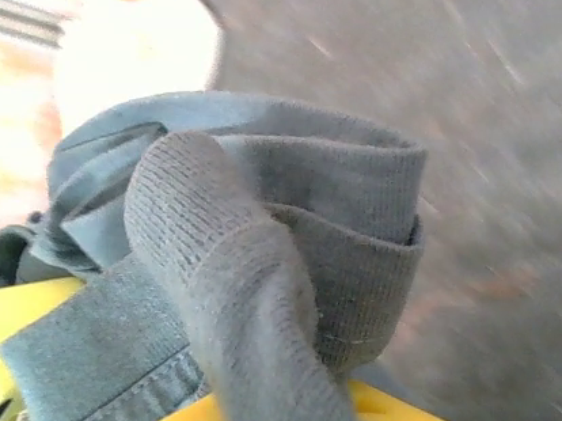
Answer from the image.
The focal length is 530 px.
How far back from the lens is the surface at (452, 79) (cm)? 28.0 centimeters
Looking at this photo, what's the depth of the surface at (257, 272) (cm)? 6.7 centimeters
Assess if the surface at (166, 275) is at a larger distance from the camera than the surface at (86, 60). no
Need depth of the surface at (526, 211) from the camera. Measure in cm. 24.5 centimeters
